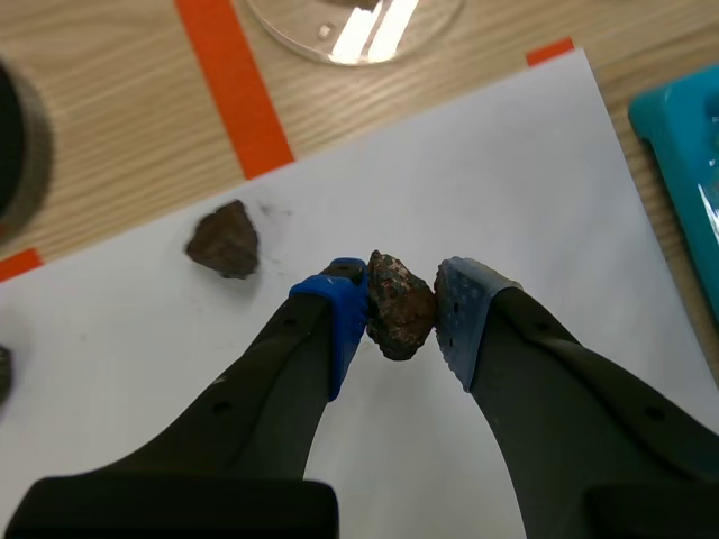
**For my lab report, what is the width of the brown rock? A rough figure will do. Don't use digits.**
Twenty-two millimetres

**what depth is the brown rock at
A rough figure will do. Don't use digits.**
One hundred forty millimetres

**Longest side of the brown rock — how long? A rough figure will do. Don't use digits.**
Thirty-two millimetres

